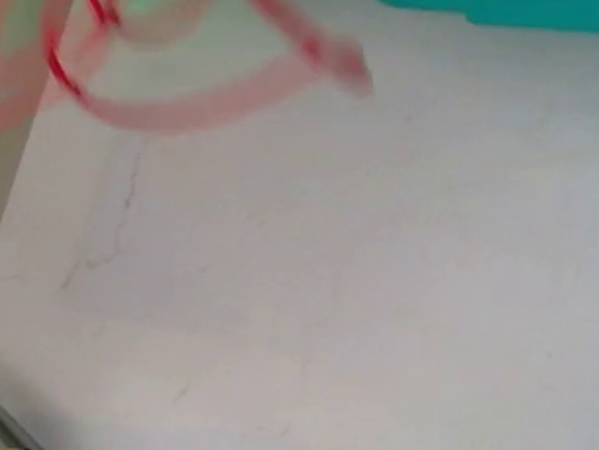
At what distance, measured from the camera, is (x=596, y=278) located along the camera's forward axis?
320mm

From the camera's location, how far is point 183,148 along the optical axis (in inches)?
20.59

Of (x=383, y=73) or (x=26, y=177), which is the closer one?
(x=383, y=73)

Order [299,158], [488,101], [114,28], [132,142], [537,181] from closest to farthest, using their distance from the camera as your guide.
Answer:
[537,181]
[488,101]
[299,158]
[132,142]
[114,28]

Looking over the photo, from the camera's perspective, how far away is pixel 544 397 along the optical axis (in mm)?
321

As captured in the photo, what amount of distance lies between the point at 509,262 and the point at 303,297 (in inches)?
4.54

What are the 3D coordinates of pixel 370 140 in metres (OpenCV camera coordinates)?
(0.035, -0.044, 0.413)

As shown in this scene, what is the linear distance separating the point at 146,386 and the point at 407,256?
0.665ft

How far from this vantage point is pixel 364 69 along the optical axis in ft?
1.405

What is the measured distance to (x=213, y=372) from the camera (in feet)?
1.474

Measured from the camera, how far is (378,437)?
366mm

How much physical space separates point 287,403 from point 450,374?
0.095 m

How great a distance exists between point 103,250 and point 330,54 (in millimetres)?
230

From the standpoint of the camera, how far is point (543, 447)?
1.040 feet

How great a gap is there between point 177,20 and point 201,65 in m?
0.060

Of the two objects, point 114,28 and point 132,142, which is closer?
point 132,142

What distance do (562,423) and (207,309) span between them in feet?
0.719

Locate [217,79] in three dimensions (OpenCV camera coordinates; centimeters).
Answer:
(-5.6, -9.8, 51.5)

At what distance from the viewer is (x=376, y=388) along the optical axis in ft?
1.223

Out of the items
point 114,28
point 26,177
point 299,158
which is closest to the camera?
point 299,158

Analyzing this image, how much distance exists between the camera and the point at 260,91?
48.2 centimetres

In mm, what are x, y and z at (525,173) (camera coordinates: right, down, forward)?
(95, -22, 350)
